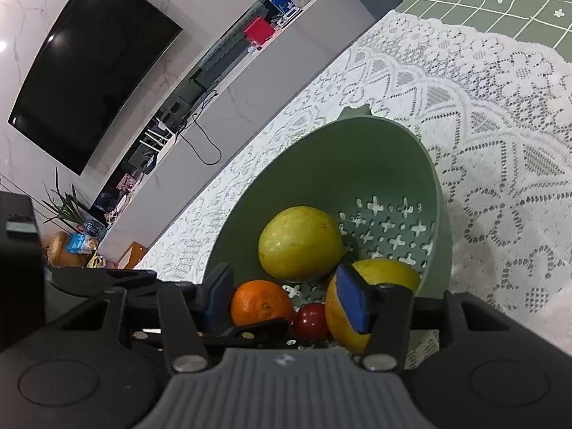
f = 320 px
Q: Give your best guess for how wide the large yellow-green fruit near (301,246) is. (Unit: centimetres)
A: 6.8cm
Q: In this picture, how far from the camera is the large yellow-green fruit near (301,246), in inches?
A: 9.5in
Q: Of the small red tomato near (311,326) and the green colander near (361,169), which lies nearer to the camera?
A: the small red tomato
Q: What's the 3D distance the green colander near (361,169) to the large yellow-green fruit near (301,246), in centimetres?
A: 8.1cm
